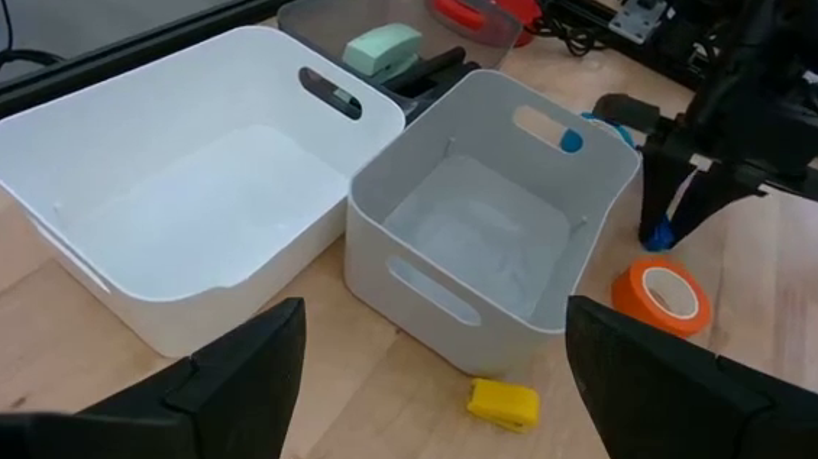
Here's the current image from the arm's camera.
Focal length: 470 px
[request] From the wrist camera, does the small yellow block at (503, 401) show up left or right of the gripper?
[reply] right
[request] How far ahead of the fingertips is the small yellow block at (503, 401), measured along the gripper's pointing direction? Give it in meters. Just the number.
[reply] 0.115
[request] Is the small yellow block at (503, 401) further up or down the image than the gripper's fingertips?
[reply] down
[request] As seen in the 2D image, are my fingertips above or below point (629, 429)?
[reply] above
